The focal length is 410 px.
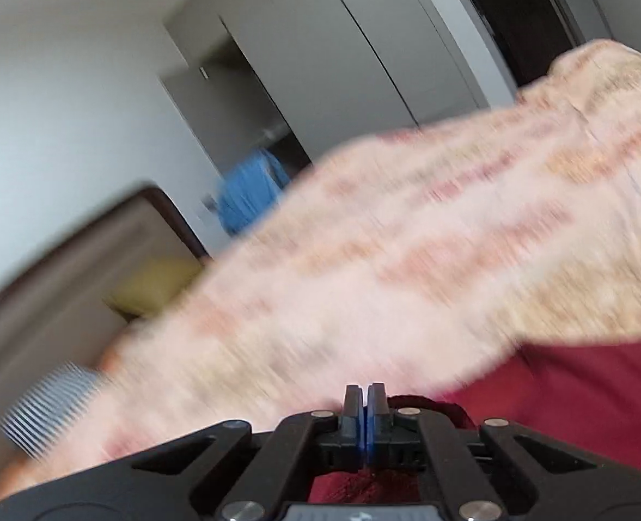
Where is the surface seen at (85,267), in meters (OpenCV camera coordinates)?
(-1.103, 0.005, 1.671)

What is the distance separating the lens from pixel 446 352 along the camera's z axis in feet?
1.139

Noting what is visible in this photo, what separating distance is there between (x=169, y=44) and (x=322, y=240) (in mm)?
2833

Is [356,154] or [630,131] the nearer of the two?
[630,131]

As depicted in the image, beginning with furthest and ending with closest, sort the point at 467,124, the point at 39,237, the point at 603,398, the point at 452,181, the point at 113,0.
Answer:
the point at 113,0 > the point at 39,237 > the point at 467,124 > the point at 452,181 > the point at 603,398

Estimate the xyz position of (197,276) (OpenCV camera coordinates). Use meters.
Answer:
(-0.549, 0.065, 1.755)

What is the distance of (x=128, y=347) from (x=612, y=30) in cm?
309.2

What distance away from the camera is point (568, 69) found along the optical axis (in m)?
0.937

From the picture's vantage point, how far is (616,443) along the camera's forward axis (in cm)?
15.7

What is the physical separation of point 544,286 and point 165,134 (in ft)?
8.943

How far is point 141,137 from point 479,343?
2633 millimetres

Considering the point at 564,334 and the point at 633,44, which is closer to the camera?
the point at 564,334

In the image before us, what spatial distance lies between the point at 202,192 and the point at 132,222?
2.576 ft

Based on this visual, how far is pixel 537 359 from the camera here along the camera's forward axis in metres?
0.253

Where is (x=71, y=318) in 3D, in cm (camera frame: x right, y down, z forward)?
(-110.4, 22.1, 152.4)

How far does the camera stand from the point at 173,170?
2546 millimetres

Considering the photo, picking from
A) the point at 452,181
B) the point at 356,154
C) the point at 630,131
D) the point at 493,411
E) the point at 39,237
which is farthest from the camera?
the point at 39,237

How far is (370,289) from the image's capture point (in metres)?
0.556

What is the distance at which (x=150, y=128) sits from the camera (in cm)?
248.3

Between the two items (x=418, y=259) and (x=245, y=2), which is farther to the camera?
(x=245, y=2)

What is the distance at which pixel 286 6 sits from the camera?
2.401m

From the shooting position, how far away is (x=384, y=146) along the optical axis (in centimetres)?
138.8

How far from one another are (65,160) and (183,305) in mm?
1510
